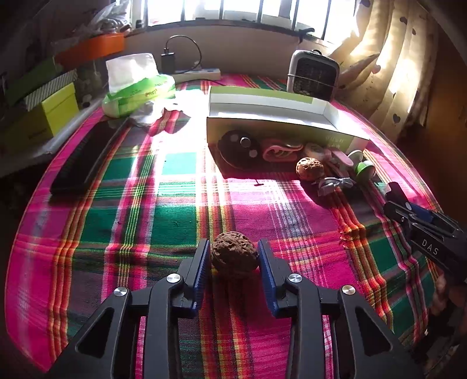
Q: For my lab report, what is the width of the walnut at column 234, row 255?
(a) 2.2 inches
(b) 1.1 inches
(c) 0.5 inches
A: (b)
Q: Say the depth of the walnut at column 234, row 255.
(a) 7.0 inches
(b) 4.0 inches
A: (b)
